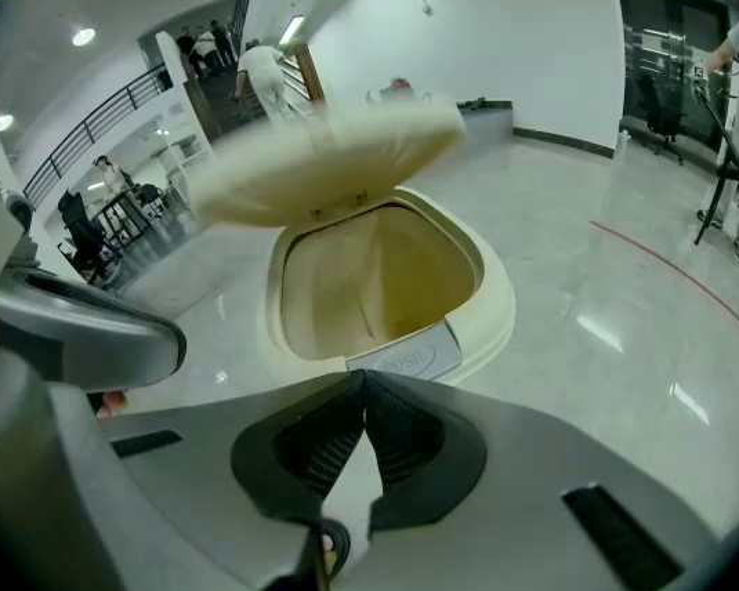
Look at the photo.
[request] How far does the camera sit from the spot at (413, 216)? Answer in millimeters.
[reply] Approximately 265 millimeters
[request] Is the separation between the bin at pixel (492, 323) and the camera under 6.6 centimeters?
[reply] No
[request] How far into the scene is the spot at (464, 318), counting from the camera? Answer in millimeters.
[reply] Approximately 124 millimeters
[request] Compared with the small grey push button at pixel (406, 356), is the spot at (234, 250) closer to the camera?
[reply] No
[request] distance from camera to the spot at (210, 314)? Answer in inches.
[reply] Approximately 32.4 inches
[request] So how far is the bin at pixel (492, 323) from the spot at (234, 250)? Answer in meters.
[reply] Approximately 1.104 meters
